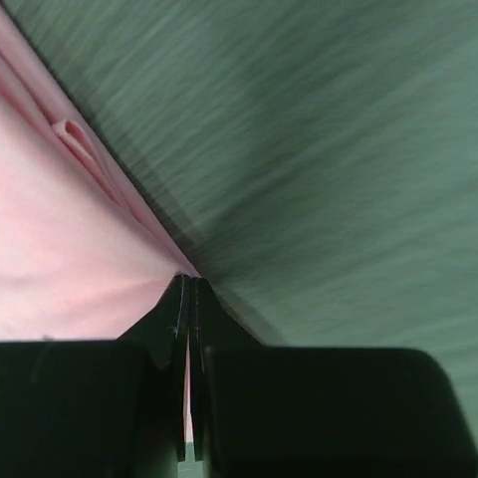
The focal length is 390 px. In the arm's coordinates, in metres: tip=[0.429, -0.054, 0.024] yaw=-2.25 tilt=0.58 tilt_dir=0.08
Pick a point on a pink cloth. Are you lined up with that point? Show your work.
Pink cloth: pixel (18, 234)
Spot straight below the gripper: (199, 274)
Gap right in the image ≈ -0.073 m
Gap up in the image ≈ 0.012 m
Image right, in the arm's axes = (cos(yaw), sin(yaw)) = (cos(-2.25), sin(-2.25)) = (-0.628, -0.778)
Image up, in the arm's axes = (-sin(yaw), cos(yaw)) = (0.778, -0.628)
Move = gap right · image right + gap up · image up = -0.073 · (-0.628, -0.778) + 0.012 · (0.778, -0.628) = (0.055, 0.049) m
Target = tip + move = (0.429, -0.054) + (0.055, 0.049) = (0.484, -0.005) m
Distance to move = √(0.055² + 0.049²) = 0.074 m
Lined up (within 0.02 m)? 0.074 ≥ 0.02, so no
